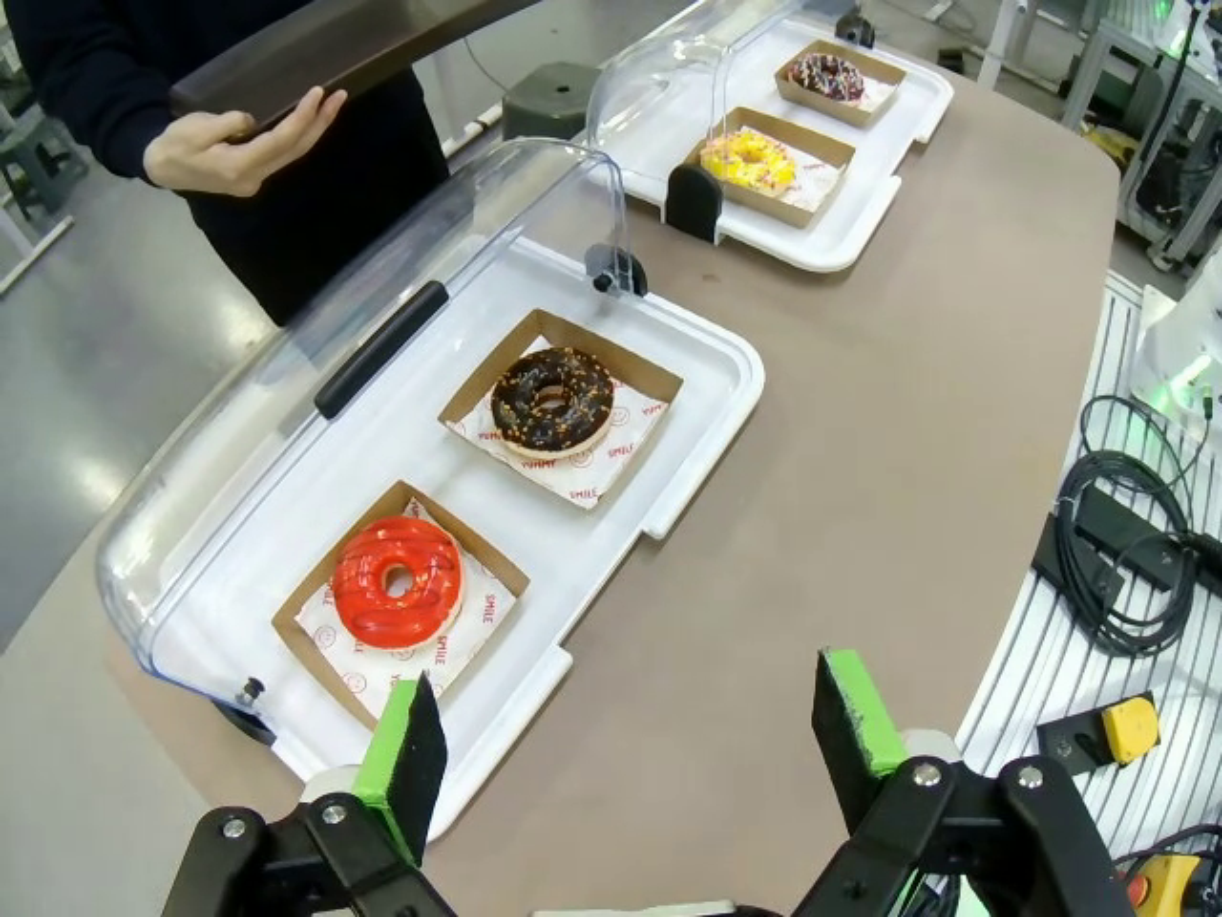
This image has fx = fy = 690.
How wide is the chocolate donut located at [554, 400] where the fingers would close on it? 0.091 metres
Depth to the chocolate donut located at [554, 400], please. 0.518 metres
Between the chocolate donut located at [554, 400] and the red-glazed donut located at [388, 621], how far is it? 0.203 metres
